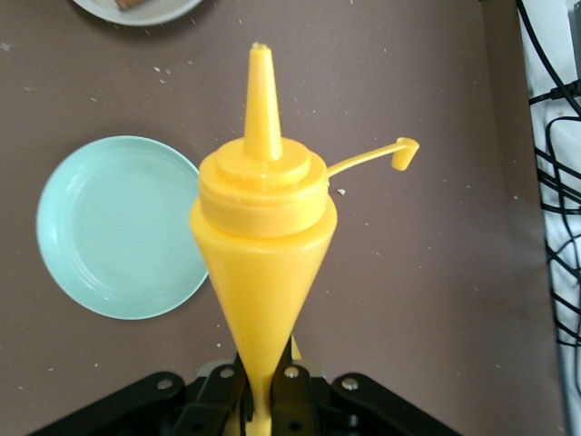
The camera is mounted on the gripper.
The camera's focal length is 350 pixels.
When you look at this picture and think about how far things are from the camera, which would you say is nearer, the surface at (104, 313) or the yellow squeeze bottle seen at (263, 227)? yellow squeeze bottle seen at (263, 227)
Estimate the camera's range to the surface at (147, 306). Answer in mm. 389
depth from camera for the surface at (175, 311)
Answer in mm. 407
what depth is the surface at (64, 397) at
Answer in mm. 414
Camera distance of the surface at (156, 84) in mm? 393
